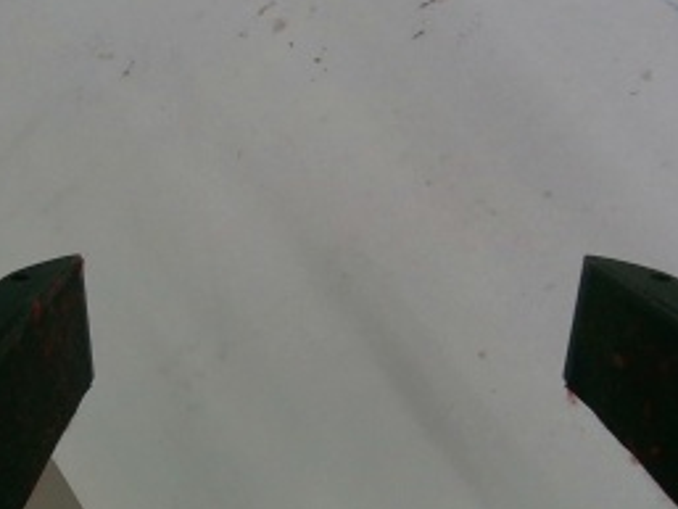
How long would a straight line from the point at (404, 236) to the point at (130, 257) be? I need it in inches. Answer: My estimate is 5 inches.
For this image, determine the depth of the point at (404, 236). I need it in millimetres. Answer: 240 millimetres.
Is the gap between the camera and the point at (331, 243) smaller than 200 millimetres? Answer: no
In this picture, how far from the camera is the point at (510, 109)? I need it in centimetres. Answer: 24 centimetres.
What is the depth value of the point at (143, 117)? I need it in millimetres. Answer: It's 250 millimetres away.
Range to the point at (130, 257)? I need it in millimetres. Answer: 245 millimetres or so.
